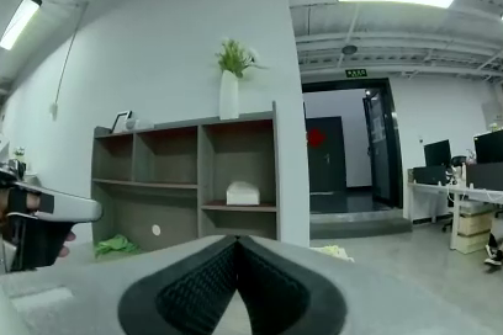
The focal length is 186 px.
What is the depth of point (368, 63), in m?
2.67
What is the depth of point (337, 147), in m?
3.63
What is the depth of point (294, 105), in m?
0.66
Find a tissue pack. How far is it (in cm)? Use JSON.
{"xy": [241, 192], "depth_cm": 55.6}
